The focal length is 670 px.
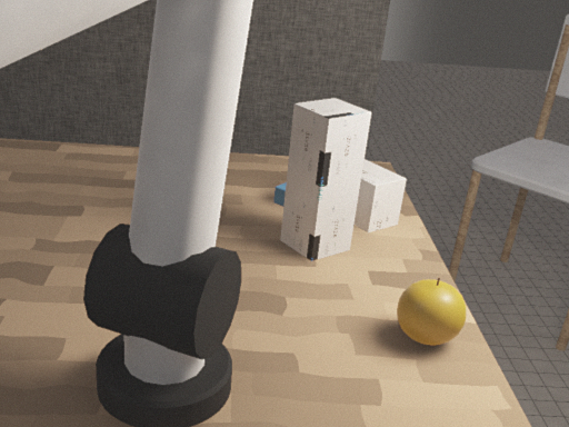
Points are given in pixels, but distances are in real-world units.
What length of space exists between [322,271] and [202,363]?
1.006 feet

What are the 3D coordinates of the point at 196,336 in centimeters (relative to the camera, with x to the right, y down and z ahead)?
(-7.5, 10.4, 56.3)

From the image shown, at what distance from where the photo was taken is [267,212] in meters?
1.069

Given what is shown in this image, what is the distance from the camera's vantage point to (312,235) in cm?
92.1

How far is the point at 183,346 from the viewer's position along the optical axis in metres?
0.572

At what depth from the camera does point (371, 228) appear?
1036 millimetres

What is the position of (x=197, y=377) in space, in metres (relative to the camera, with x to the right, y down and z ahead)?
(-0.083, 0.156, 0.629)

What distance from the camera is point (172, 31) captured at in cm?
54.0

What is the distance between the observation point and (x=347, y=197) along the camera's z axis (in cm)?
92.9

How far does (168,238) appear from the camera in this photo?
56.7 centimetres

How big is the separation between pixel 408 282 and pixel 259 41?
796 mm

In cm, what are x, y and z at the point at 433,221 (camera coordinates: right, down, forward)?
(59.8, 3.6, 275.1)

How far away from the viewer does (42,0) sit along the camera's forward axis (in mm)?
379

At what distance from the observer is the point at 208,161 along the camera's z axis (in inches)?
22.24

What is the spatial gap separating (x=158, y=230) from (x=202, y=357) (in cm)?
12.0
